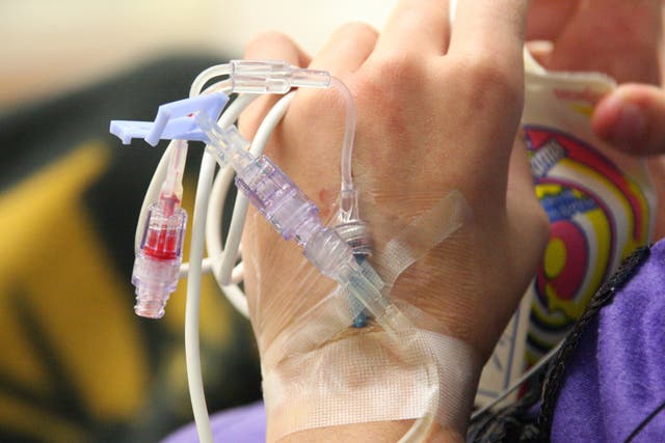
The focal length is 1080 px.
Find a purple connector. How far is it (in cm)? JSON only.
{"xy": [158, 260], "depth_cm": 29.0}
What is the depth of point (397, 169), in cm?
30.5
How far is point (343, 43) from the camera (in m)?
0.336
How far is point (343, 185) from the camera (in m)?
0.301
